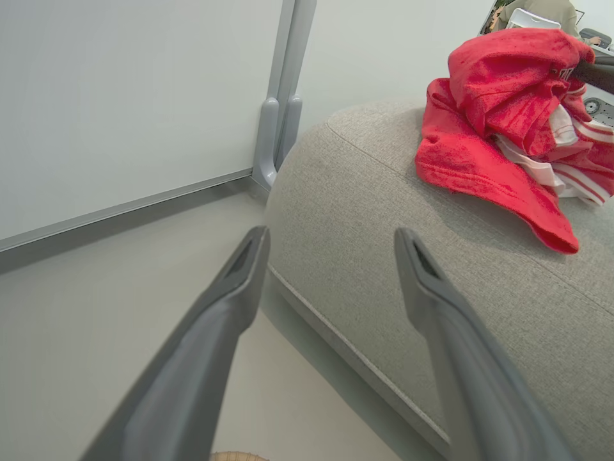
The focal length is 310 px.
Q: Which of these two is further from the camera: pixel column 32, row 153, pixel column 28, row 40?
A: pixel column 32, row 153
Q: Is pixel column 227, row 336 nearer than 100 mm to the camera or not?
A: yes
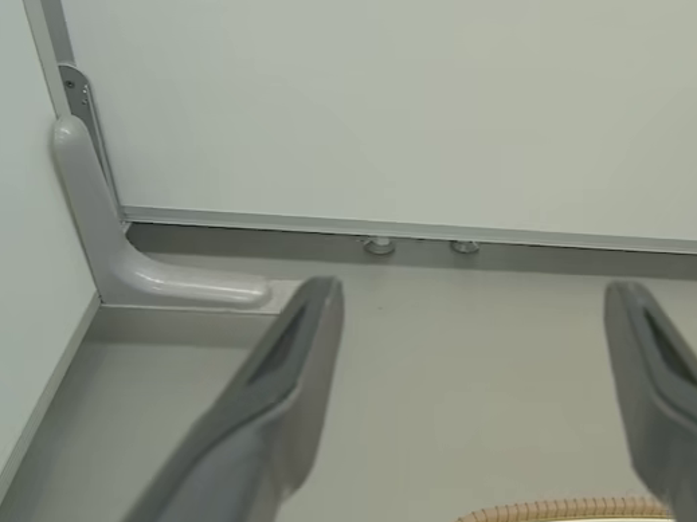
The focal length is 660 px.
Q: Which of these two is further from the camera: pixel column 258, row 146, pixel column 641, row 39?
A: pixel column 258, row 146
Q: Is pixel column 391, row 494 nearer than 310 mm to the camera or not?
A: no
